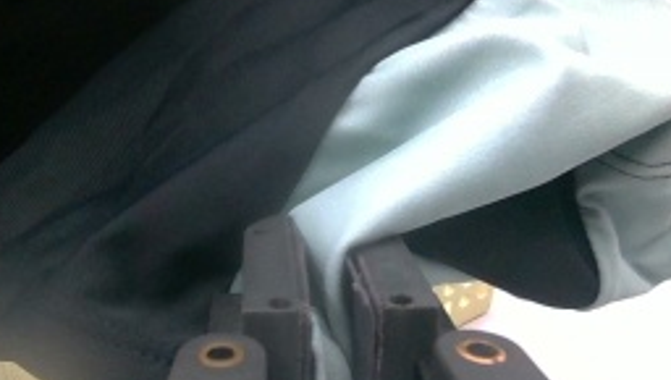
Operator: Give me the direct distance from the garment at [339, 114] to the spot at pixel [638, 318]. Use inches. Just the number.
Robot: 12.7
Operator: Roughly how much farther back than the spot at pixel [423, 305] is the spot at pixel [391, 137], in inches? Just the number.
Robot: 1.4
Operator: For the spot at pixel [638, 318] and the spot at pixel [239, 184], which is farther from the camera?
Robot: spot at pixel [638, 318]
Operator: What's the depth of the garment at [339, 114] in this frame, in inches? Just the number.
Robot: 4.5
Operator: The spot at pixel [473, 176] — depth, in inches? Just the number.
Robot: 3.9
Operator: Length of the straight line joining the spot at pixel [391, 137] and the spot at pixel [423, 305], in inches? Just the number.
Robot: 1.7
Operator: Which is the more distant of the spot at pixel [588, 326] and the spot at pixel [336, 276]?
Robot: spot at pixel [588, 326]
